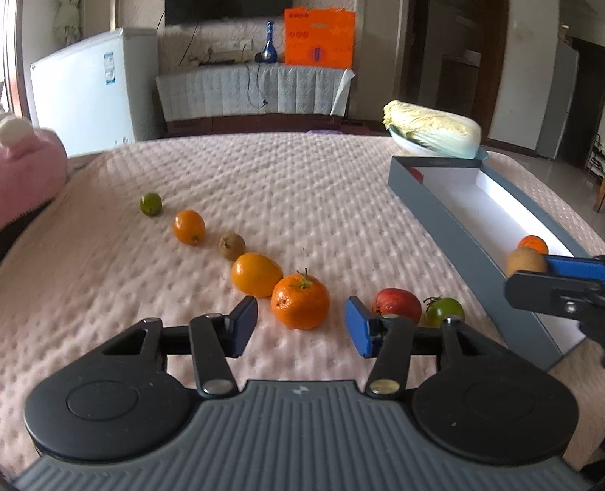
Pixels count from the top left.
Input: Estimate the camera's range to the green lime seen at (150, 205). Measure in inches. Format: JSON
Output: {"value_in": 11.1}
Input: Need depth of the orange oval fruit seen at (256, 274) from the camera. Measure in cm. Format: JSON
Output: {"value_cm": 20.0}
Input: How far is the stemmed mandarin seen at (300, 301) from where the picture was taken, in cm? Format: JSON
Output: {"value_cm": 17.0}
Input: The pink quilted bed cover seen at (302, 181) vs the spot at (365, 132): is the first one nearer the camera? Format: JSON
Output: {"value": true}
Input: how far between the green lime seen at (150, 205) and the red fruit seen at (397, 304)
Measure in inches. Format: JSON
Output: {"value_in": 10.5}
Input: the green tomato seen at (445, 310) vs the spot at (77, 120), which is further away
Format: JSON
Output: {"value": "spot at (77, 120)"}
